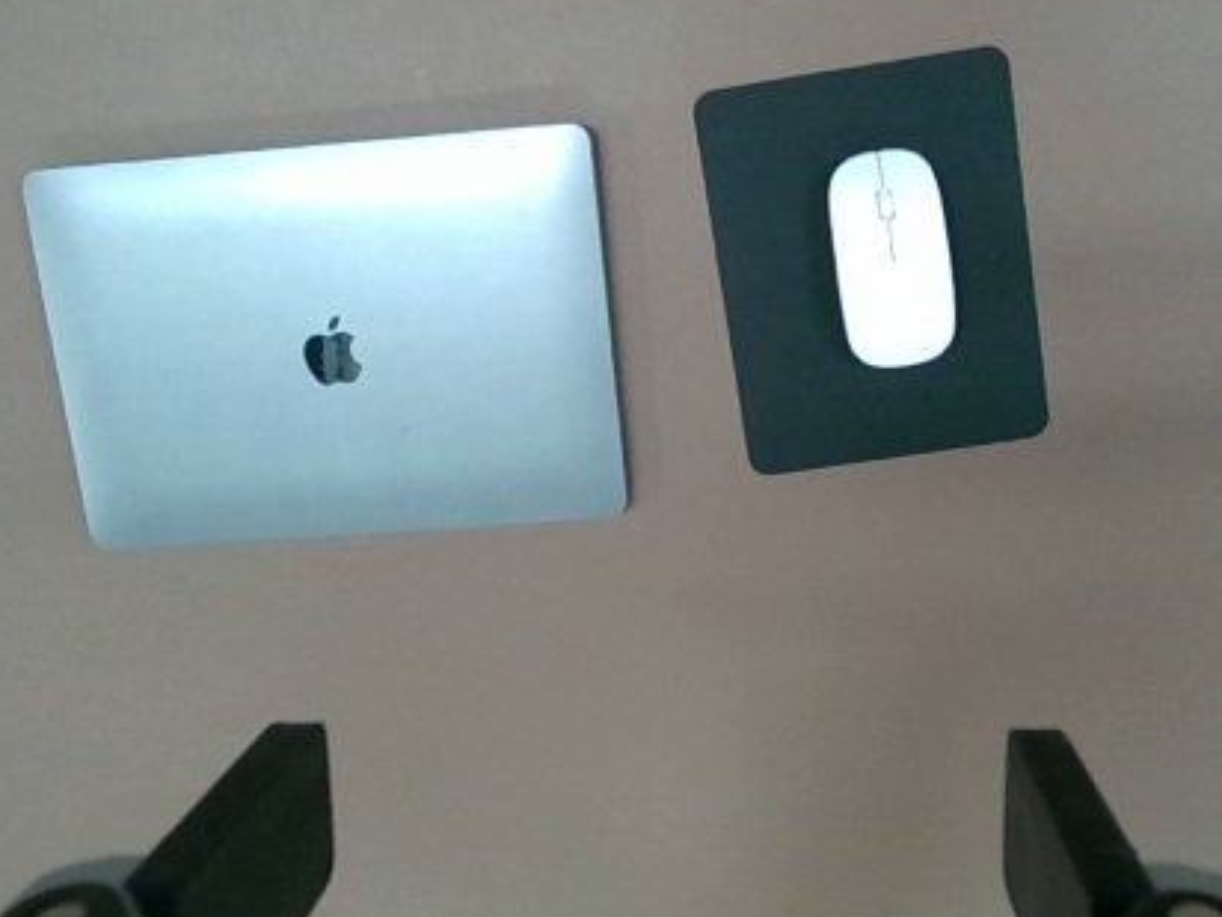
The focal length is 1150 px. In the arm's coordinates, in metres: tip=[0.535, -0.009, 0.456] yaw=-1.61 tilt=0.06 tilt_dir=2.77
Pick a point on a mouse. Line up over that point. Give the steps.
Mouse: pixel (894, 256)
Spot straight below the gripper: (738, 341)
Error right in the picture ≈ 0.080 m
Error up in the picture ≈ 0.046 m
Picture right, in the arm's axes = (cos(yaw), sin(yaw)) = (cos(-1.61), sin(-1.61)) = (-0.039, -0.999)
Picture up, in the arm's axes = (-sin(yaw), cos(yaw)) = (0.999, -0.039)
Move = error right · picture right + error up · picture up = 0.080 · (-0.039, -0.999) + 0.046 · (0.999, -0.039) = (0.043, -0.082) m
Target = tip + move = (0.535, -0.009) + (0.043, -0.082) = (0.578, -0.091) m
Distance to move = √(0.043² + (-0.082)²) = 0.093 m
Already lined up (within 0.02 m)? 0.093 ≥ 0.02, so no
